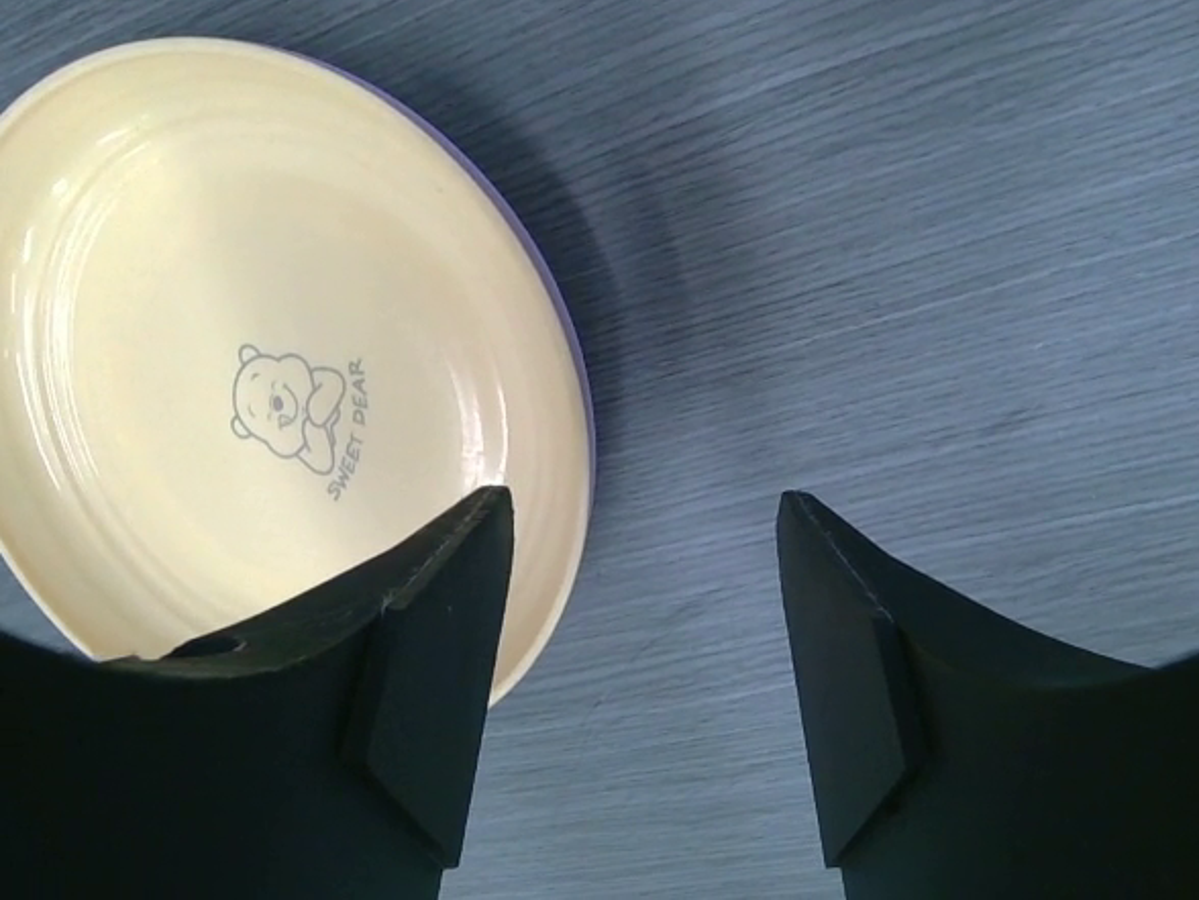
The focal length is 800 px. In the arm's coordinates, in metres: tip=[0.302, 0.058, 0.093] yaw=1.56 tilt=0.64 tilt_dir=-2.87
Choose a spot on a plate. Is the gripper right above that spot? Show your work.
Plate: pixel (288, 329)
Going straight down, the gripper lands at: (700, 404)
Gap right in the picture: about -0.117 m
Gap up in the picture: about 0.019 m
Picture right, in the arm's axes = (cos(yaw), sin(yaw)) = (cos(1.56), sin(1.56)) = (0.011, 1.000)
Picture up, in the arm's axes = (-sin(yaw), cos(yaw)) = (-1.000, 0.011)
Move = gap right * picture right + gap up * picture up = -0.117 * (0.011, 1.000) + 0.019 * (-1.000, 0.011) = (-0.020, -0.117) m
New position = tip + move = (0.302, 0.058) + (-0.020, -0.117) = (0.282, -0.059) m
Distance to move = sqrt((-0.020)^2 + (-0.117)^2) = 0.119 m
Lined up (within 0.02 m)? 0.119 >= 0.02, so no
